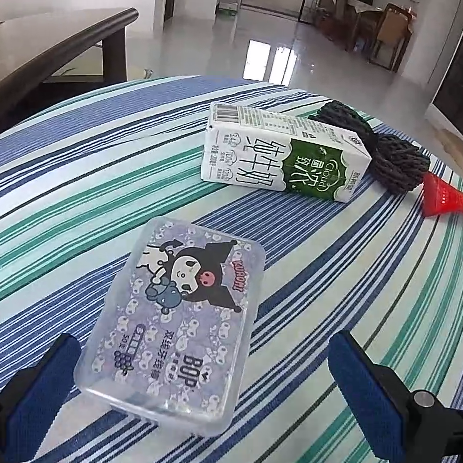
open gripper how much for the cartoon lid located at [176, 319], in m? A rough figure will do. Approximately 0.06m
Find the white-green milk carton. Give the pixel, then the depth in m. [281, 159], 0.20m
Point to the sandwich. Not visible
